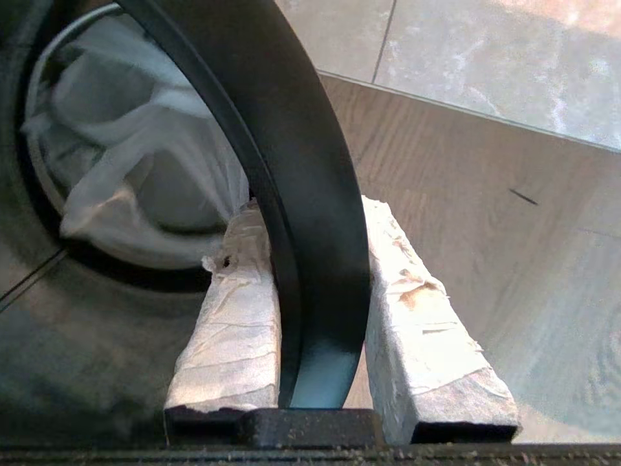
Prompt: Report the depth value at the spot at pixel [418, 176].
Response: Its depth is about 66.2 centimeters.

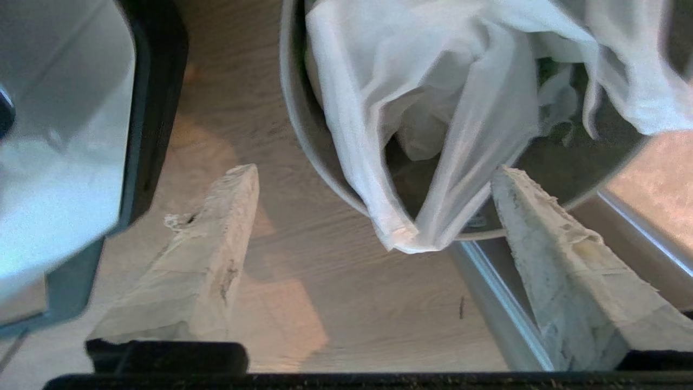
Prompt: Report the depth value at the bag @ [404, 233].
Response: Its depth is about 18.4 centimeters.

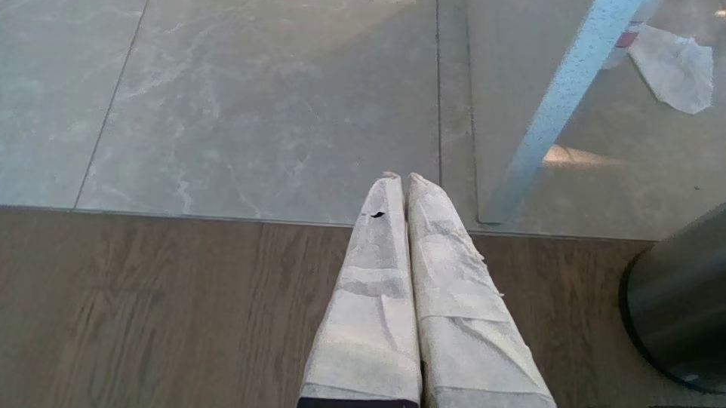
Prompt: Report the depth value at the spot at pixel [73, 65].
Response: Its depth is about 94.5 centimeters.

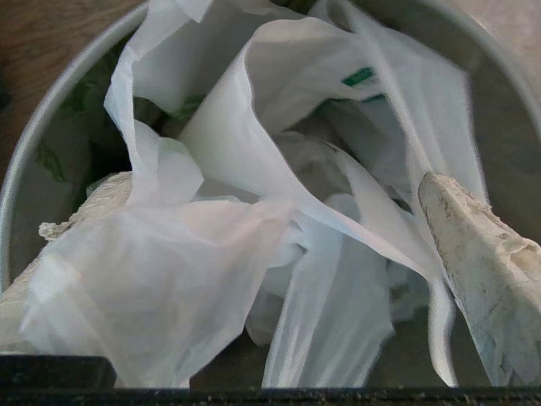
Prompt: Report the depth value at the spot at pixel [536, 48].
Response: Its depth is about 45.4 centimeters.

